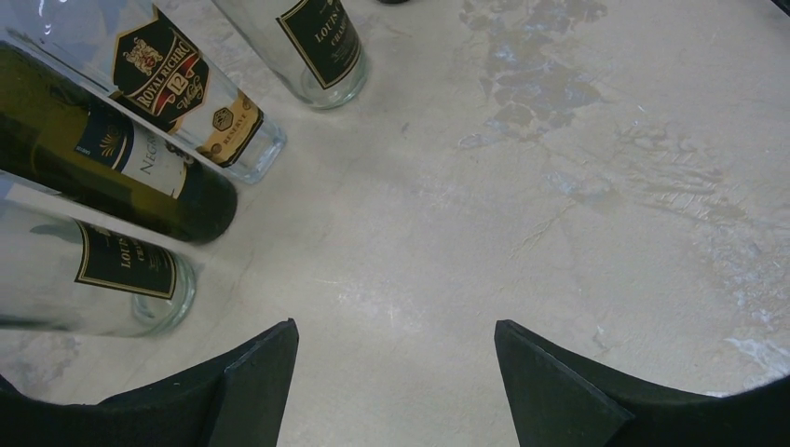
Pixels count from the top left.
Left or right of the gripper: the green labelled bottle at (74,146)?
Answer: left
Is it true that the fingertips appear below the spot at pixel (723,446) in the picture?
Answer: no
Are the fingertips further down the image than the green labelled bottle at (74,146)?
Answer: yes
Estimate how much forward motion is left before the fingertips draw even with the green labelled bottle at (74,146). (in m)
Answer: 0.137
